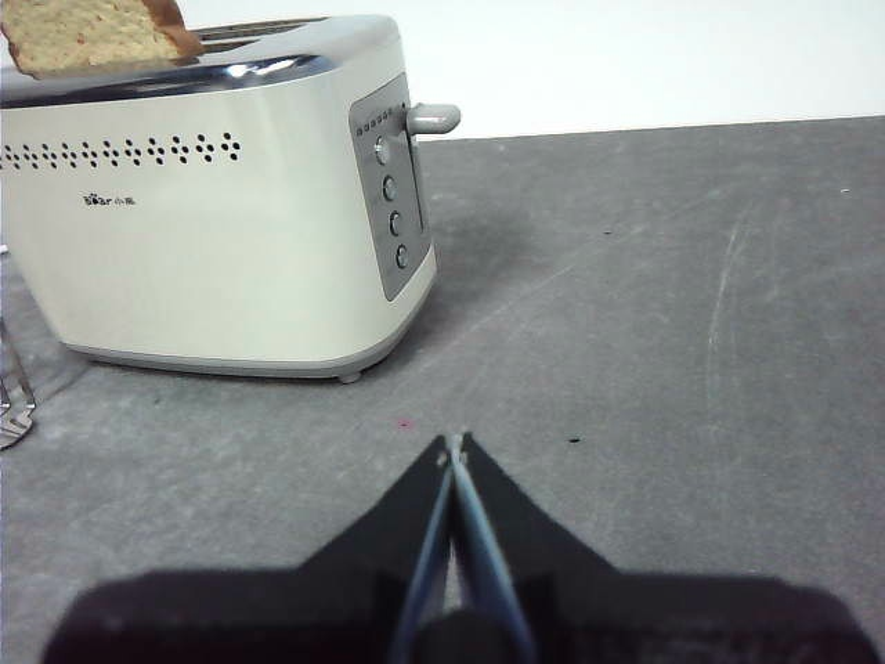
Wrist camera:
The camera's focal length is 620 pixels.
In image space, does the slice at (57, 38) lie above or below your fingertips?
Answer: above
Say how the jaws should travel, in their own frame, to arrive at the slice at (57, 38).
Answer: left: 203 mm, up: 96 mm, forward: 247 mm
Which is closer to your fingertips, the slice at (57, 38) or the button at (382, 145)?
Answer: the button
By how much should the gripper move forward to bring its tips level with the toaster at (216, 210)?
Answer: about 205 mm
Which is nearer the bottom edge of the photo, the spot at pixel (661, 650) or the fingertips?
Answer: the spot at pixel (661, 650)
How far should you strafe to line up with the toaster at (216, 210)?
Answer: left: 117 mm
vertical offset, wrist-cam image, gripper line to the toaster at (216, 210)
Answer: up: 15 mm
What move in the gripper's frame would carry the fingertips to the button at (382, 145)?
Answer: left: 38 mm, up: 43 mm, forward: 241 mm
